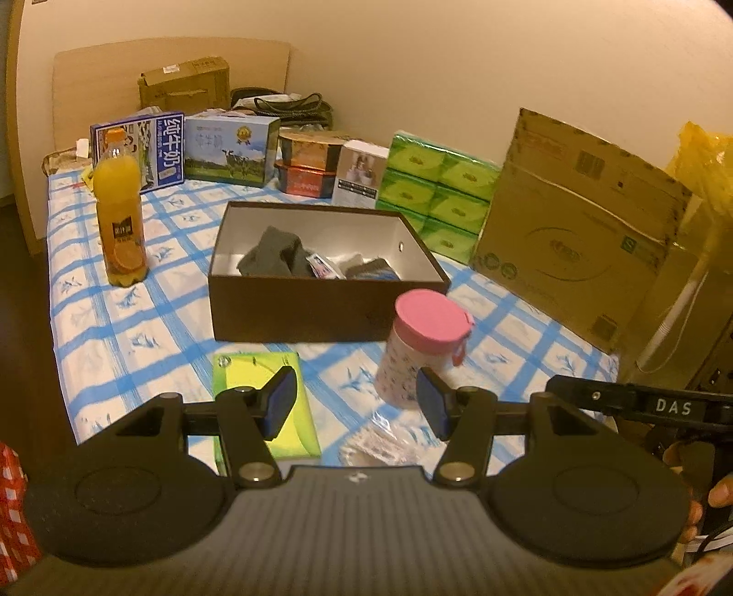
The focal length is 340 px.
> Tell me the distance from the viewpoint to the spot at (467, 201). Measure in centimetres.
In camera coordinates, the spot at (467, 201) has a depth of 74.2 centimetres.
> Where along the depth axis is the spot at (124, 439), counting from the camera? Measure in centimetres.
The spot at (124, 439) appears at a camera distance of 6.1 centimetres.
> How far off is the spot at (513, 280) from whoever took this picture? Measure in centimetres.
Looking through the camera, the spot at (513, 280) is about 72.6 centimetres away.
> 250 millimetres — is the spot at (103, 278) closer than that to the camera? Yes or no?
No
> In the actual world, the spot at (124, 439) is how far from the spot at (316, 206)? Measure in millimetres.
The distance separating the spot at (124, 439) and the spot at (316, 206) is roughly 606 millimetres.
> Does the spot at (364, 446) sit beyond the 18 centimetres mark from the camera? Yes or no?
Yes
